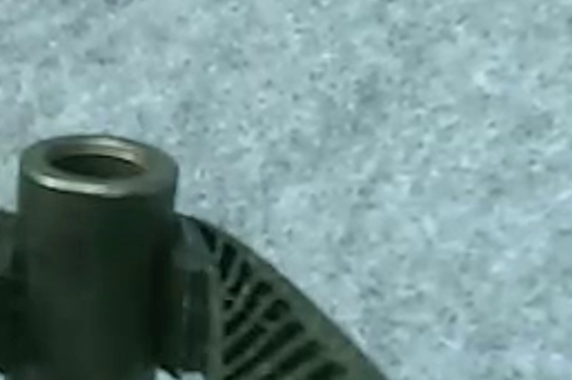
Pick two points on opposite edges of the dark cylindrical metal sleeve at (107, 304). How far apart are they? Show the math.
Real size ≈ 1.6 cm
Opposite edges: (22, 295), (161, 310)
Size in pixels = √((161 − 22)² + (310 − 295)²) = 140 px
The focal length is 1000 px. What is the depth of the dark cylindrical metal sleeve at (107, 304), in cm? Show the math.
Depth = focal length × real size ÷ size in pixels = 1000 × 1.6 ÷ 140 = 11.4 cm
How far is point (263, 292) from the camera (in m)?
0.111
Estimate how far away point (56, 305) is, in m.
0.113
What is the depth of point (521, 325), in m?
0.150
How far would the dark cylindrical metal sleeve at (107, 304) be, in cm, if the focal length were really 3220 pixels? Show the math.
Depth = focal length × real size ÷ size in pixels = 3220 × 1.6 ÷ 140 = 36.8 cm
